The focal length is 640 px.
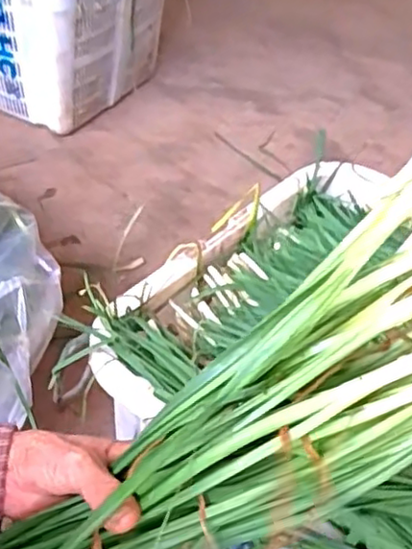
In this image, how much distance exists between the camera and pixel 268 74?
193.1 centimetres

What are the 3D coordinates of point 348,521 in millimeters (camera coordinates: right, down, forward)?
(108, 188, 474)

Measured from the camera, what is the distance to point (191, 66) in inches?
73.30

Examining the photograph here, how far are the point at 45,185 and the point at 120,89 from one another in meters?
0.391

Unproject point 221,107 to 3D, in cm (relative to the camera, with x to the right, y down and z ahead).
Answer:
(3.0, -40.3, 175.2)

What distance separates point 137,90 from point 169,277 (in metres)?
1.132

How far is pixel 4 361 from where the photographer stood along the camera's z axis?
803 mm

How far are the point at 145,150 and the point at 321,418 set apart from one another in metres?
1.329

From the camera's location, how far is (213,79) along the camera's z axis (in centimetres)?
185.0

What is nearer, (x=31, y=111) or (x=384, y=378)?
(x=384, y=378)

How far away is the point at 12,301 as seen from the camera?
2.640ft

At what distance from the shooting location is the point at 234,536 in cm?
31.4

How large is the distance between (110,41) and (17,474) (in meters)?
1.308

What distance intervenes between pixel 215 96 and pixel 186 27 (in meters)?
0.287

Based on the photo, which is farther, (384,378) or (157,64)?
(157,64)

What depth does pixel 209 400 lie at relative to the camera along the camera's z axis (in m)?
0.321

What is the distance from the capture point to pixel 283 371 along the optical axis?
1.016 ft

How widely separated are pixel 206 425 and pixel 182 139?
1.367 metres

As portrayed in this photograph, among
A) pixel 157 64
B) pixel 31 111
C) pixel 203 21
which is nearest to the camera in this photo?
pixel 31 111

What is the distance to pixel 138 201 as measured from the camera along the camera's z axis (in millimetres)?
1421

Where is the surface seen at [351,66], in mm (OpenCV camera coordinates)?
(398, -563, 2027)

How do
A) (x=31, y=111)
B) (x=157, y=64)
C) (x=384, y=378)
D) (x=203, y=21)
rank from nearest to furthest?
(x=384, y=378), (x=31, y=111), (x=157, y=64), (x=203, y=21)

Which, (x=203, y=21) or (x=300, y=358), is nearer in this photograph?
(x=300, y=358)
